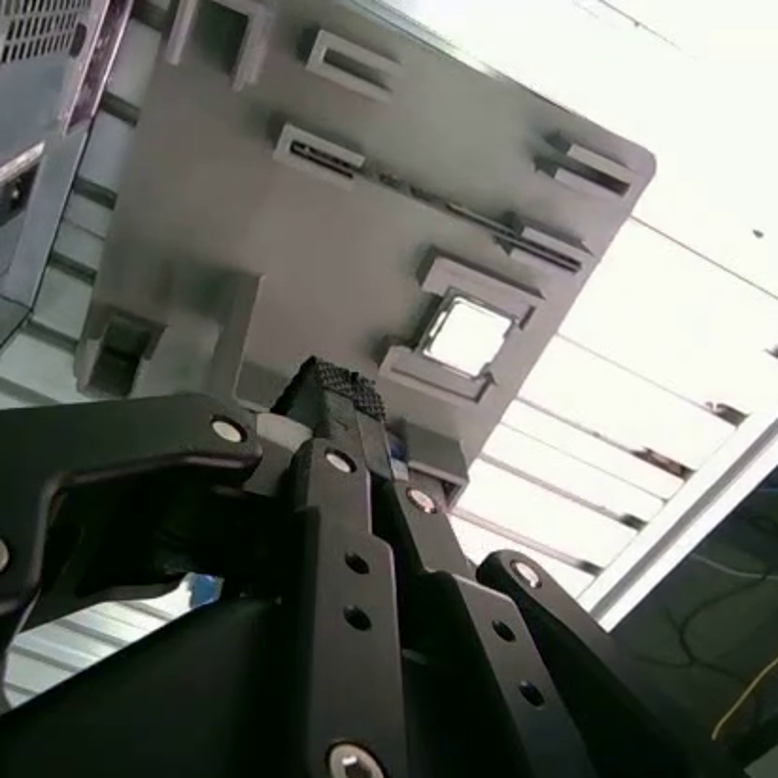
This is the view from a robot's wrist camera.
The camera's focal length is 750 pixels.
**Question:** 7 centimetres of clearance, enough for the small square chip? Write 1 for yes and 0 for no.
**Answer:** 1

